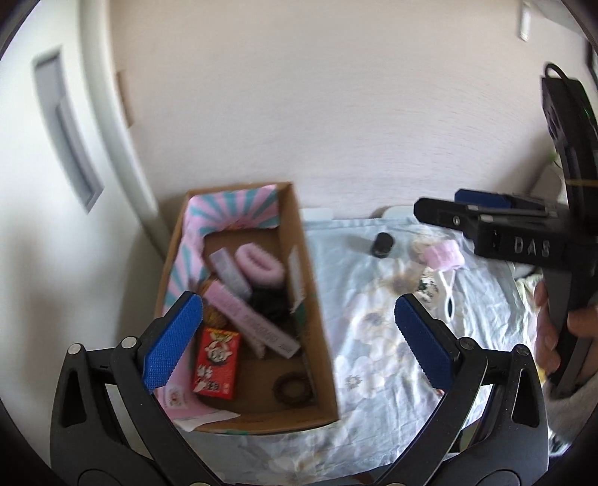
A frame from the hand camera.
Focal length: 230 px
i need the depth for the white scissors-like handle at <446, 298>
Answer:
About 286 mm.
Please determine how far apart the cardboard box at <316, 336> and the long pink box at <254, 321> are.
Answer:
About 84 mm.
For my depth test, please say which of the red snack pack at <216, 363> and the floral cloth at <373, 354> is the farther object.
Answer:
The floral cloth.
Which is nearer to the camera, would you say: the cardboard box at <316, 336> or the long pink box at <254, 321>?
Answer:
The cardboard box.
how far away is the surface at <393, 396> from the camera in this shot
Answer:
About 224 mm.
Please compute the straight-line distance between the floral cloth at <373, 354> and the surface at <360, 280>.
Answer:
About 120 mm.
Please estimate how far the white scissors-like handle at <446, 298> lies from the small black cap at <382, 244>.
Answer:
About 140 mm.
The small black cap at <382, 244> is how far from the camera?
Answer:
About 359 mm.
